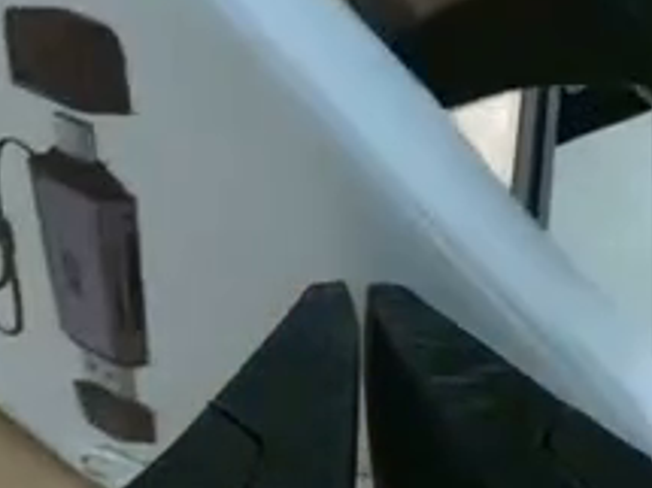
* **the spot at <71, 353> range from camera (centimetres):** 14.0
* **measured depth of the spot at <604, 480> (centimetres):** 6.6
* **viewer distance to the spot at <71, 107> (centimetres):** 11.2
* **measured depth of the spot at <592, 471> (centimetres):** 6.7
